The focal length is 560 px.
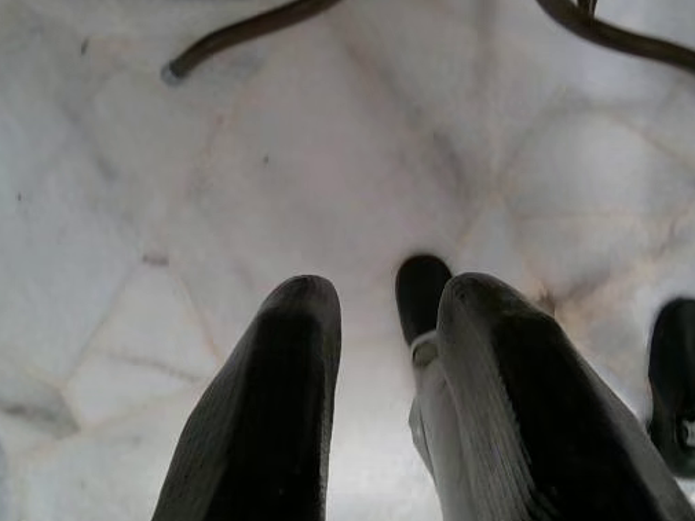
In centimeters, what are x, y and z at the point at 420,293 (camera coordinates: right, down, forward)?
(8.2, 3.7, 62.7)

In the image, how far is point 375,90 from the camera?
0.654m

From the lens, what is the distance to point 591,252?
63.4cm

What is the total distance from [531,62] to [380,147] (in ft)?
0.655

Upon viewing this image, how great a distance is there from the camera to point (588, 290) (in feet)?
2.080

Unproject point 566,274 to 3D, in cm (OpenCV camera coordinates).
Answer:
(25.0, 1.5, 63.6)

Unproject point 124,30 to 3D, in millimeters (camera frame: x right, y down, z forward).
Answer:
(-275, -284, 686)

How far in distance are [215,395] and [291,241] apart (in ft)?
1.959

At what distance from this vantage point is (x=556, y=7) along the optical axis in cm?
45.8

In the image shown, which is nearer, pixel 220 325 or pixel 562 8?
pixel 562 8

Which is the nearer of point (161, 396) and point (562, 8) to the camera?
point (562, 8)

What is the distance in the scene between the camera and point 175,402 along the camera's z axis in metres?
0.677

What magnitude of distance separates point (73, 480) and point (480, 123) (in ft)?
2.154

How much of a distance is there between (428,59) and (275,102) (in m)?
0.186

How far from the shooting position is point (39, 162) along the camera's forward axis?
0.694 metres

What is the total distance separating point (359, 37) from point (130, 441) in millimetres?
560

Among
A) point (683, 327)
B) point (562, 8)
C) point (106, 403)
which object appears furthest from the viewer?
point (106, 403)

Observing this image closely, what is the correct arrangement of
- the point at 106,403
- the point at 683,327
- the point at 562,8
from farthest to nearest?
the point at 106,403 > the point at 683,327 > the point at 562,8

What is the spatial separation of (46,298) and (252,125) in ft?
1.098

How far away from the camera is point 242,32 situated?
0.560 metres

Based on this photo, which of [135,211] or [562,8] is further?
[135,211]

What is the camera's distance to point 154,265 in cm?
67.8

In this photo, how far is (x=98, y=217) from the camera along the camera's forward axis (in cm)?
68.5
